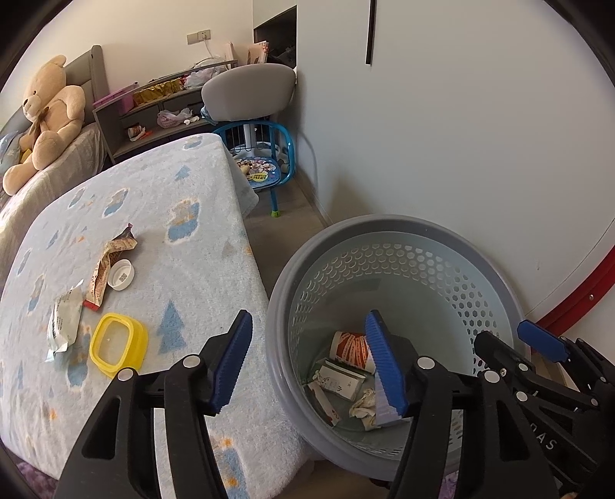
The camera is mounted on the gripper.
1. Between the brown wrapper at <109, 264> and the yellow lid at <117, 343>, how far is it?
10 cm.
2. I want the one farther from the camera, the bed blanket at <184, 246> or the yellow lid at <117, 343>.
The bed blanket.
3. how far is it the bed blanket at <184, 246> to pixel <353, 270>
21 cm.
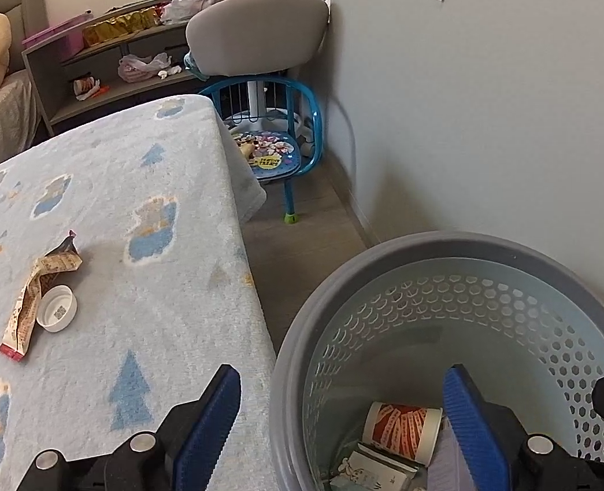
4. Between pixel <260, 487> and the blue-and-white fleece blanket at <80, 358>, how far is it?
16 cm.
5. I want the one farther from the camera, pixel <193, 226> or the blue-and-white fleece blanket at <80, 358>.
Pixel <193, 226>.
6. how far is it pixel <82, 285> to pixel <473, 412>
30 cm.
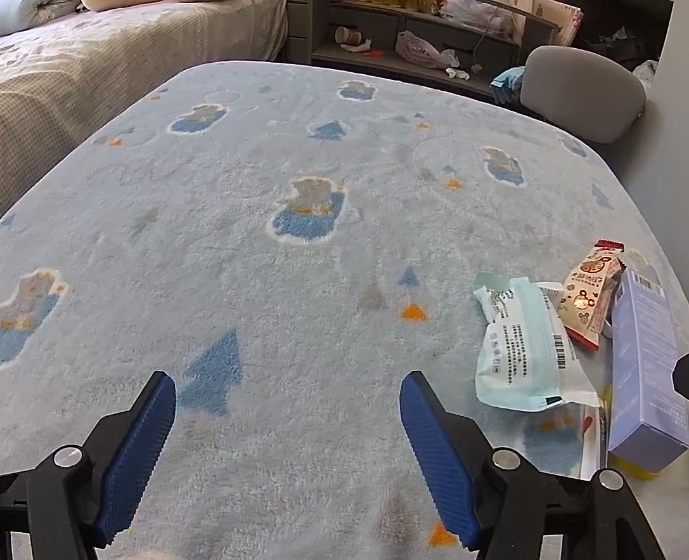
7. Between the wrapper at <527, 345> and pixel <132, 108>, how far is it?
50 cm.
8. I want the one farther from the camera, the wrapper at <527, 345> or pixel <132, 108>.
Pixel <132, 108>.
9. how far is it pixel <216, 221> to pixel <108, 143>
20 cm.
